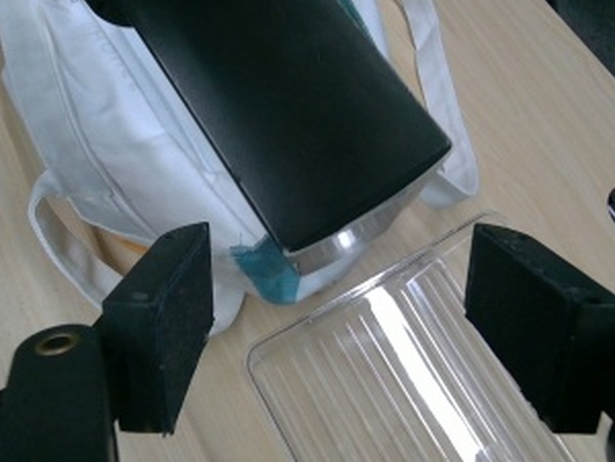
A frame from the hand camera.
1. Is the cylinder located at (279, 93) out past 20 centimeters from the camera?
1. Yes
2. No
2
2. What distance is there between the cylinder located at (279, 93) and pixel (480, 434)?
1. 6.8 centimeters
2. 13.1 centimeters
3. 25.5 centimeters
3
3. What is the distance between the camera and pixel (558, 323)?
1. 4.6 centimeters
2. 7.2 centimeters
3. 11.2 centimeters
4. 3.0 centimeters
2
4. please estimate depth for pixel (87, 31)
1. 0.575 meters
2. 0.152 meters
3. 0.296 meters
3
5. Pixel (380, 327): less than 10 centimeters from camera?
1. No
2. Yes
1
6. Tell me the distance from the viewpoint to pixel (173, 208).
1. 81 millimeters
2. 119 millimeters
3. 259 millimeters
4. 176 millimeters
3
